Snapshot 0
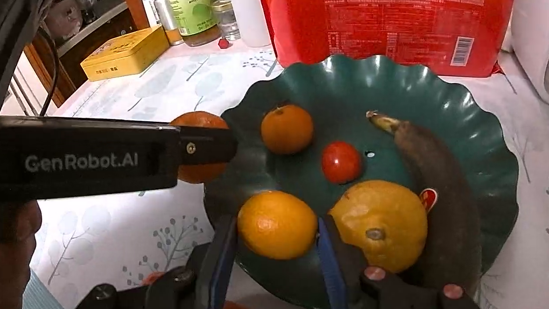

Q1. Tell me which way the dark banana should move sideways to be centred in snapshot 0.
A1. left

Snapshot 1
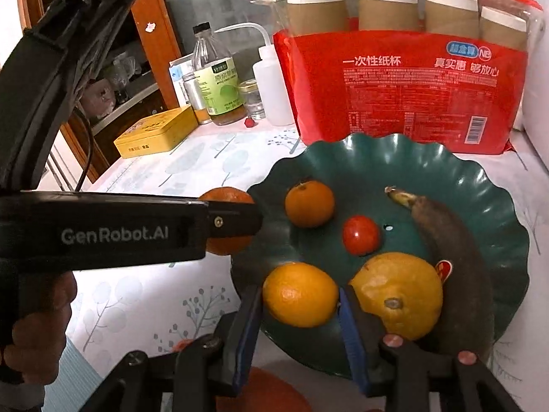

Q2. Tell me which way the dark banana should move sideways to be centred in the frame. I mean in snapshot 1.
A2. left

